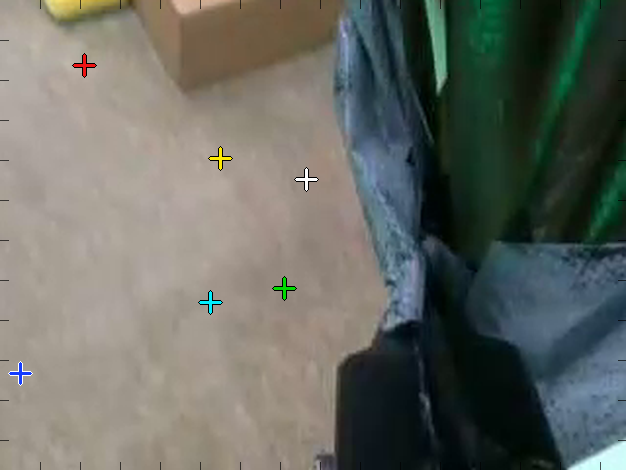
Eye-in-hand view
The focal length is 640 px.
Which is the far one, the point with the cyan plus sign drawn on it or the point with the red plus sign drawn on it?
The point with the red plus sign drawn on it
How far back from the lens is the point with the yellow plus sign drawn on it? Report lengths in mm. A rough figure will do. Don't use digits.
Five hundred eleven millimetres
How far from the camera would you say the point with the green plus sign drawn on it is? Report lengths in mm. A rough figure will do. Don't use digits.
Four hundred sixty millimetres
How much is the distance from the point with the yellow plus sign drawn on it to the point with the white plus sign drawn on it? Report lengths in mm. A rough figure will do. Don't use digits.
Seventy millimetres
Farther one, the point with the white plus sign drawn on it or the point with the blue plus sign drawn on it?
The point with the white plus sign drawn on it
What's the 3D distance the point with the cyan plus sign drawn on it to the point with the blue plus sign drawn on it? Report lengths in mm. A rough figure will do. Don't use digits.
One hundred twenty-one millimetres
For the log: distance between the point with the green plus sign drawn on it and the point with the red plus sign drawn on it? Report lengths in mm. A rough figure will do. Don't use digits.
Two hundred thirteen millimetres
